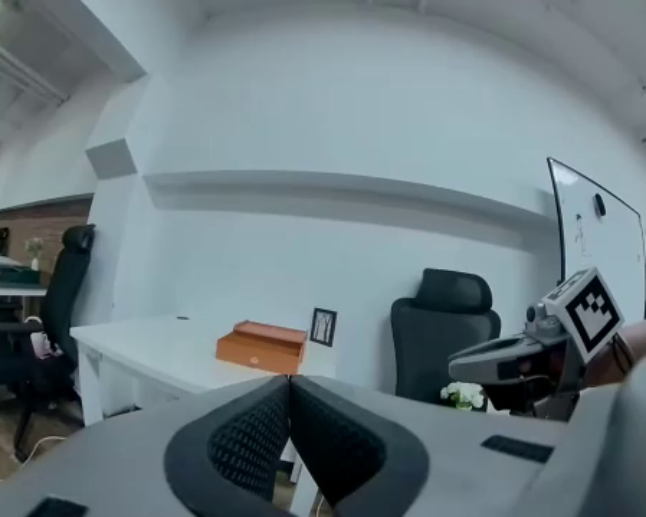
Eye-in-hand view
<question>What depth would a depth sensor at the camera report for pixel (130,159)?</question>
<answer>~91.5 centimeters</answer>
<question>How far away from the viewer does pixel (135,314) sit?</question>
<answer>~100.3 centimeters</answer>
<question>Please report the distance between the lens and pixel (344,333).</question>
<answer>~102.9 centimeters</answer>
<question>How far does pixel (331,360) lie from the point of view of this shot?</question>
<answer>~76.4 centimeters</answer>
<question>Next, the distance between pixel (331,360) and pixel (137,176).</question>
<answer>~144.4 centimeters</answer>
